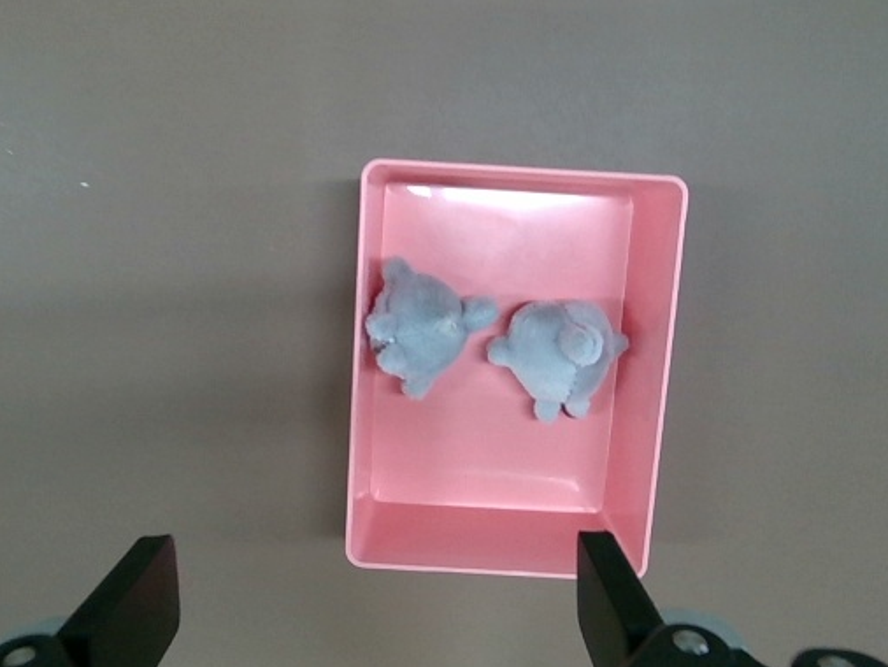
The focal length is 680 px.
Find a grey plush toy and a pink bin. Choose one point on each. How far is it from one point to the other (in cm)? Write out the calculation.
Grey plush toy: at (420, 325), depth ≈ 53.5 cm
Pink bin: at (465, 487), depth ≈ 63.2 cm
Difference in the image plane ≈ 16.0 cm
Depth difference = 63.2 - 53.5 = 9.7 cm
Distance = sqrt(difference in the image plane^2 + depth difference^2) = sqrt(16.0^2 + 9.7^2) = 18.7 cm
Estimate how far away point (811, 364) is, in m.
0.61
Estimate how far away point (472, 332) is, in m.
0.61
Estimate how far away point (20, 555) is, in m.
0.65
